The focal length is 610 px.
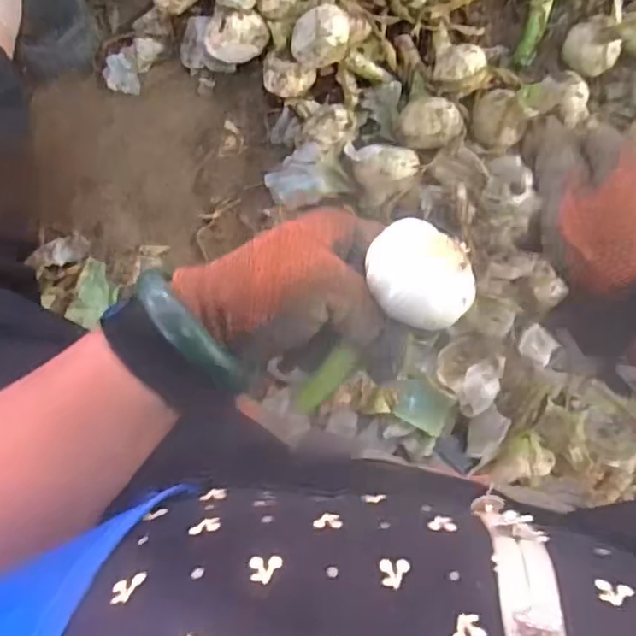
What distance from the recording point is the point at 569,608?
16.6cm

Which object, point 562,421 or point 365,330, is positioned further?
point 562,421

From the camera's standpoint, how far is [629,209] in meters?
0.31

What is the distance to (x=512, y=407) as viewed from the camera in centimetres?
52.3

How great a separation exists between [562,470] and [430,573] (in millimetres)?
425

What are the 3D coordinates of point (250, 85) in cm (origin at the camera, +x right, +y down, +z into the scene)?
(-6.4, -21.9, 56.4)

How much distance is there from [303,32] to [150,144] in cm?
17.7

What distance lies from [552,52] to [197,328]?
48.0 centimetres

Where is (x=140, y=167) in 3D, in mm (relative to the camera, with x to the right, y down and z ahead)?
(-169, -143, 568)

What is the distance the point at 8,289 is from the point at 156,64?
29.8 cm

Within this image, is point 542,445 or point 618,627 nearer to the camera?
point 618,627

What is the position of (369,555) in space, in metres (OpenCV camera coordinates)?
(0.015, 0.068, 0.178)

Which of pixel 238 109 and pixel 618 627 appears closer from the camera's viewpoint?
pixel 618 627

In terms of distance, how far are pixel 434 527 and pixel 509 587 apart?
29 mm

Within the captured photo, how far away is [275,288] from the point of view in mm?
250

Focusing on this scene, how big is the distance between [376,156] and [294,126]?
0.09 meters

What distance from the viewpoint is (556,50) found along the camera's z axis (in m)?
0.57

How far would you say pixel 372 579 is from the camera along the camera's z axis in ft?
0.56

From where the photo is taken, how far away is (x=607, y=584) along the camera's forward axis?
0.18 m

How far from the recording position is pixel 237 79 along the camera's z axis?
1.853 ft

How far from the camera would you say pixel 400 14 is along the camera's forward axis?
20.91 inches

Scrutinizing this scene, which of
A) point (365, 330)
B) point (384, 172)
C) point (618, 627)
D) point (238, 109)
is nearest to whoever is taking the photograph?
point (618, 627)

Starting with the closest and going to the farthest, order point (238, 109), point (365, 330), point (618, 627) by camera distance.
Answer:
point (618, 627)
point (365, 330)
point (238, 109)
